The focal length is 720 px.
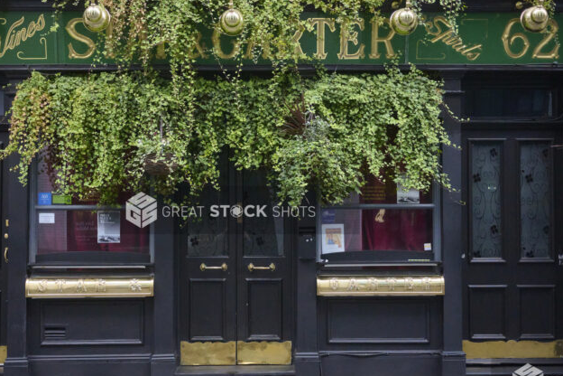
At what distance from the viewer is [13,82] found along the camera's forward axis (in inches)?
303

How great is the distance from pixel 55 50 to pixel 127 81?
2.93 feet

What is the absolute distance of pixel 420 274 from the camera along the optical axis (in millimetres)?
8096

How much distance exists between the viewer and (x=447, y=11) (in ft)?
25.7

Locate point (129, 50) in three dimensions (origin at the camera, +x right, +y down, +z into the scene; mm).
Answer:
(-1585, -1431, 7440)

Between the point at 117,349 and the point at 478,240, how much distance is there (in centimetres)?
428

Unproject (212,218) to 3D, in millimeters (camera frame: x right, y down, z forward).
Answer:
(-780, 342, 8048)

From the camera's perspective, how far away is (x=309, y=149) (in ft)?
24.1

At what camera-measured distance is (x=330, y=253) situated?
8.11 metres

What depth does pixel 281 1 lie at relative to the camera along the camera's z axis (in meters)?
7.48

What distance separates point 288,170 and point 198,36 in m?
1.73

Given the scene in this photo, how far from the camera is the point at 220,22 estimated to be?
734cm

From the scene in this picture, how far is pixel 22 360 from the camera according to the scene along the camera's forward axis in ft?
24.8

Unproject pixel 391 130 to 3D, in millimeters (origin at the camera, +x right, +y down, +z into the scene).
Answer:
(1210, -633, 8068)

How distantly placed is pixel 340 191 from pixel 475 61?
2119mm

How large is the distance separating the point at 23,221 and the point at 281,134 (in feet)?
9.75

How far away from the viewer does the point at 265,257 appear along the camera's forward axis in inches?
317

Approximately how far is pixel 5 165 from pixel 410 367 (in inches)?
198
